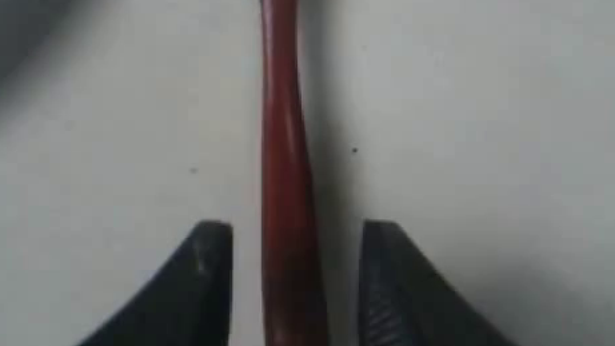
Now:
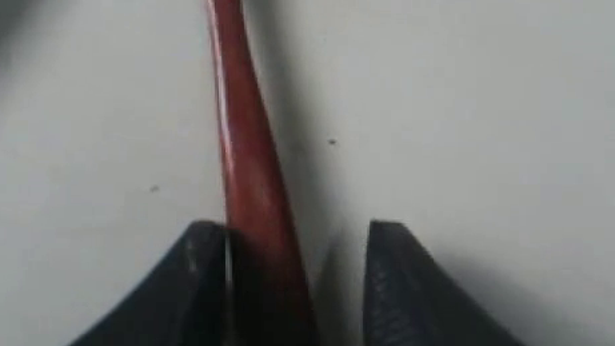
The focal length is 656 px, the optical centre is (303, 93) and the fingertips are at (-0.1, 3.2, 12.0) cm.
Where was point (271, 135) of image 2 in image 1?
[306, 146]
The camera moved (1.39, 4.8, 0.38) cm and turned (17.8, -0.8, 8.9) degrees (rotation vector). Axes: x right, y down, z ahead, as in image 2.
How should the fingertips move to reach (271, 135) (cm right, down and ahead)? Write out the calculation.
Match in image 1: (306, 146)
Lens distortion: small
With the camera's turn undone = (306, 146) rotated by (-17.8, 0.8, -8.9) degrees = (341, 361)
Parallax in y = 361 - 135 = 226 px
Pixels from centre = 361 - 93 = 268 px
Depth = (focal length · move down - pixels from centre · move ahead) / parallax = (656 · 4.8 - 268 · 0.38) / 226 = (3148.8 - 101.84) / 226 = 3046.96 / 226 = 13.5 cm
Right of the camera = (x - centre x) · depth / focal length = (271 - 303) · 13.5 / 656 = -0.7 cm
Down from the camera = (y - centre y) · depth / focal length = (135 - 93) · 13.5 / 656 = 0.9 cm
Offset = (right, down, depth) - fingertips = (-0.7, 0.9, 13.5) - (-0.1, 3.2, 12.0) = (-0.6, -2.3, 1.5) cm
Would the fingertips close on that exact spot? no
